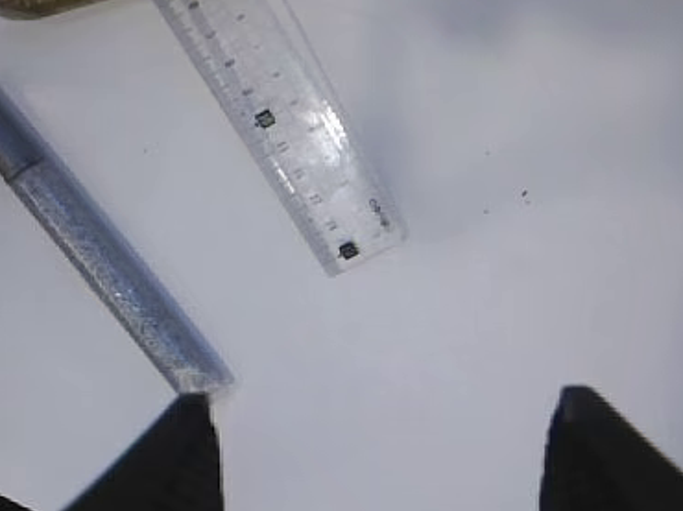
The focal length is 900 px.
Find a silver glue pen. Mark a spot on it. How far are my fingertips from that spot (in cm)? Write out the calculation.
Where the fingertips would meet: pixel (375, 415), depth ≈ 12.1 cm
Silver glue pen: pixel (45, 187), depth ≈ 29.6 cm
Forward = object depth - fingertip depth = 29.6 - 12.1 = 17.5 cm
Right of the fingertips ≈ -10.9 cm
Down from the fingertips ≈ -3.8 cm
Total distance = sqrt(forward^2 + right^2 + down^2) = sqrt(17.5^2 + (-10.9)^2 + (-3.8)^2) = 21.0 cm
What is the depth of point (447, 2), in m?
0.274
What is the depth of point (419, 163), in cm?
28.5
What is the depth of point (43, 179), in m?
0.297
